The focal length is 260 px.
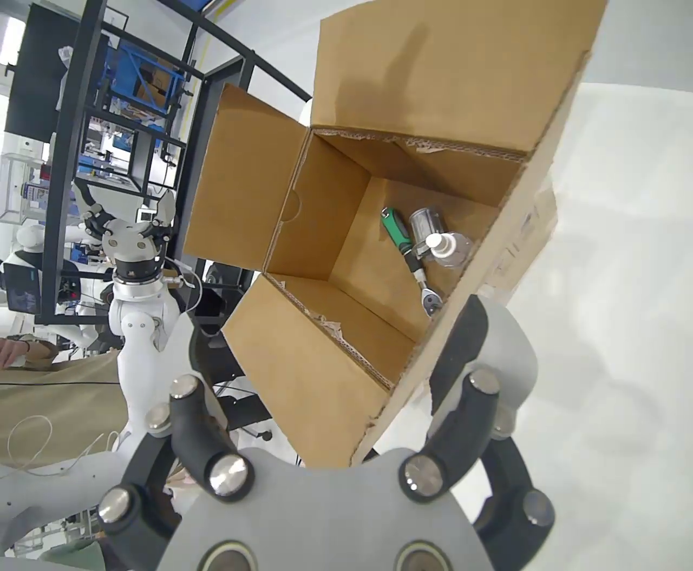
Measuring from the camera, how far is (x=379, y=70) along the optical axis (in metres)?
0.255

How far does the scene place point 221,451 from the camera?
65 mm

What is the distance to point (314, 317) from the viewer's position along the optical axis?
0.344 metres

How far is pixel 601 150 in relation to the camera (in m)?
0.262

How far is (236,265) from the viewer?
1.363 ft

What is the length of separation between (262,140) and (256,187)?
0.064m

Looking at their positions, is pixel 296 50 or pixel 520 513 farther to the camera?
pixel 296 50

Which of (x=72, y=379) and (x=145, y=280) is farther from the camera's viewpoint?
(x=72, y=379)

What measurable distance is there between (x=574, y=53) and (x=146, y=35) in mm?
4569

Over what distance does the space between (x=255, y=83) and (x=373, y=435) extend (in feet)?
8.716

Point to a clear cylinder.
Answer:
[425, 224]

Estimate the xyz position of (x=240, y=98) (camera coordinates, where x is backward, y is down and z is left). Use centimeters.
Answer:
(-31.6, -24.7, 11.7)

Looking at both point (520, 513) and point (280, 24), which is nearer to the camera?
point (520, 513)

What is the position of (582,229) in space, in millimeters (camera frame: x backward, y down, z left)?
(-278, -74, -284)

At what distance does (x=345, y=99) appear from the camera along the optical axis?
302 millimetres

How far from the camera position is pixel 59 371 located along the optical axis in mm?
724

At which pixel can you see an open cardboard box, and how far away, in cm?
(254, 185), 37.4 cm

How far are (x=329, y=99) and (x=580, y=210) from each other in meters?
0.330

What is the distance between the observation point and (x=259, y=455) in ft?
0.216

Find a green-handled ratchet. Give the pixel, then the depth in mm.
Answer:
[403,246], 405 mm

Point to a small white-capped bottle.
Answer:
(447, 249)
